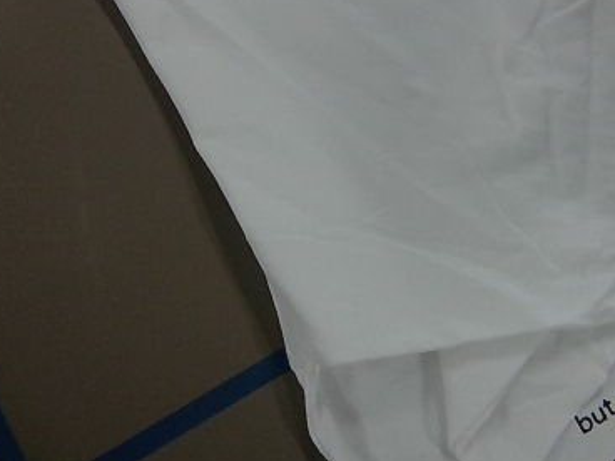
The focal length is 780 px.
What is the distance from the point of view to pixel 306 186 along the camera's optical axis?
1.160 ft

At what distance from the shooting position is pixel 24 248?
0.34m

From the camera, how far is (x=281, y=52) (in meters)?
0.37

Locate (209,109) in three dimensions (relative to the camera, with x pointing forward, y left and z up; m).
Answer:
(0.359, 0.045, 0.056)

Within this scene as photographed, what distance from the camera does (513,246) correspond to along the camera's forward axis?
1.140ft

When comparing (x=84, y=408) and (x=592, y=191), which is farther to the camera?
(x=592, y=191)

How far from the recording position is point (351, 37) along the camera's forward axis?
370 mm

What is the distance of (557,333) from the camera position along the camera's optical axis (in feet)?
1.12

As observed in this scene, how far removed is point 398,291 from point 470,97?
0.334 feet

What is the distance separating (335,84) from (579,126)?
0.12 metres

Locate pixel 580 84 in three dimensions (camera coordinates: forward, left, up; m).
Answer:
(0.376, -0.134, 0.072)

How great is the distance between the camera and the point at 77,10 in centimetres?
36.5

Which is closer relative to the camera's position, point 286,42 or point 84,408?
point 84,408

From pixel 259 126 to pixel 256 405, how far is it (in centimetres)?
12.5

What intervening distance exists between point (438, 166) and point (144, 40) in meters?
0.15

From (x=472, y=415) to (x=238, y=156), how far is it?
0.505 feet

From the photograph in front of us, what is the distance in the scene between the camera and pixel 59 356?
0.33 meters

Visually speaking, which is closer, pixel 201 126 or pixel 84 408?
pixel 84 408

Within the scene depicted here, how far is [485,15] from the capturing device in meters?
0.38

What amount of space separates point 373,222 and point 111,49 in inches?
5.77

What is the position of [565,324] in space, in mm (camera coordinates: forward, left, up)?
(343, -114, -42)
